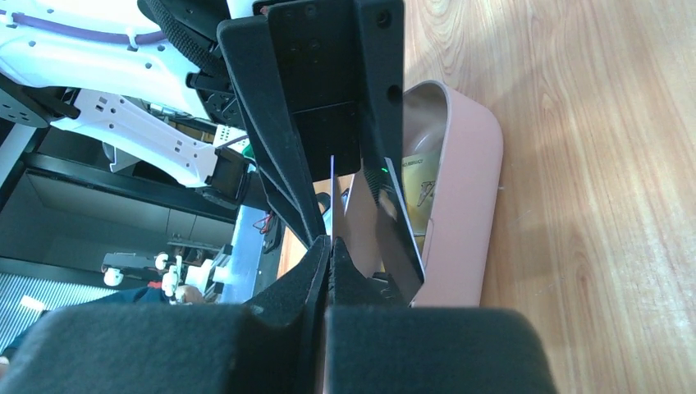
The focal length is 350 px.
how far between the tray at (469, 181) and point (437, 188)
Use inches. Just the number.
0.7
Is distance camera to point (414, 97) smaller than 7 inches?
no
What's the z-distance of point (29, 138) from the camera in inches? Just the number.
139.1
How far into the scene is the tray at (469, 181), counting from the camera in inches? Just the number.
6.6
